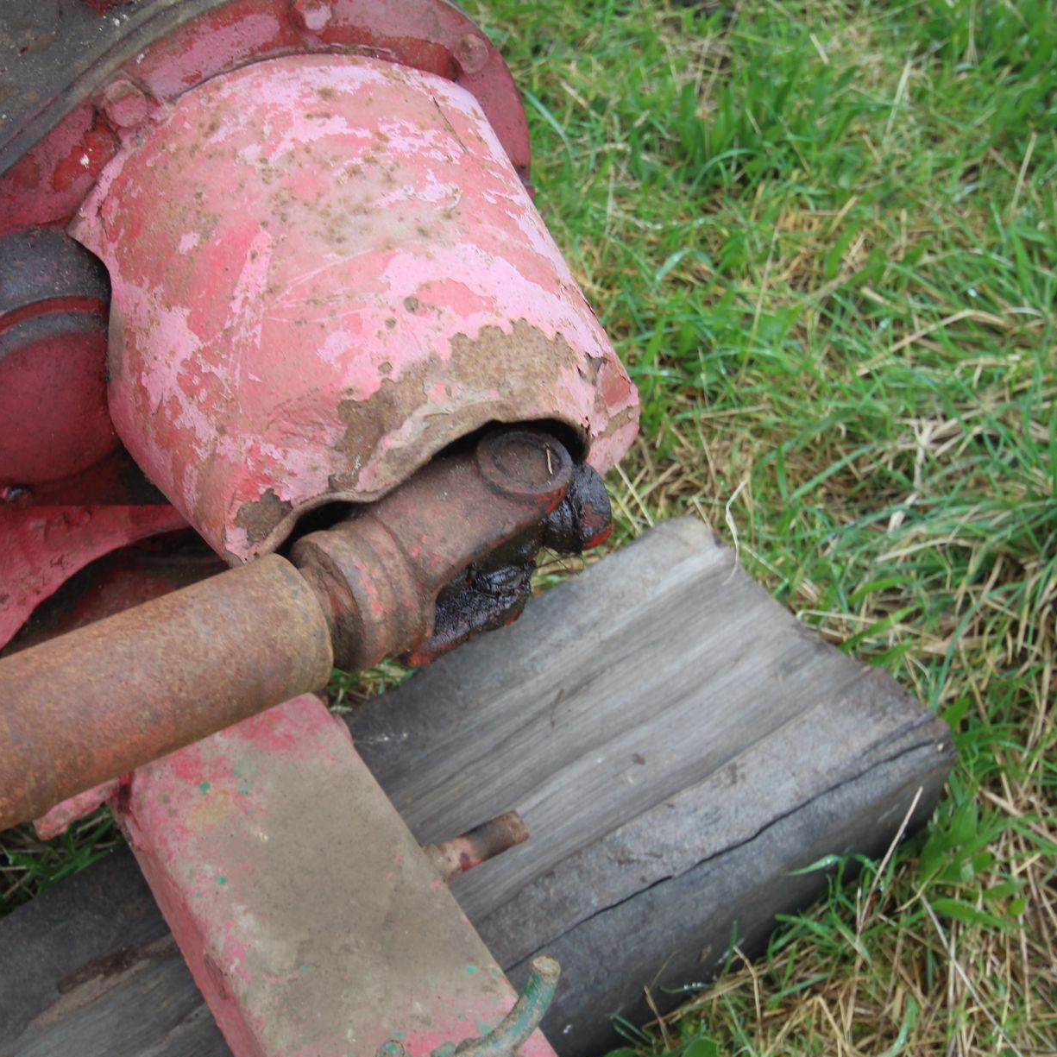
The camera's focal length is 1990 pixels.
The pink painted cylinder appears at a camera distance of 0.782 m.
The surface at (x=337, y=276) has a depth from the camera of 0.785 m.
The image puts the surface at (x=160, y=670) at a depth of 0.672 m.
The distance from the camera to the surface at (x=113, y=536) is 0.995 m.
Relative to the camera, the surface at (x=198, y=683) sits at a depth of 0.676 m.
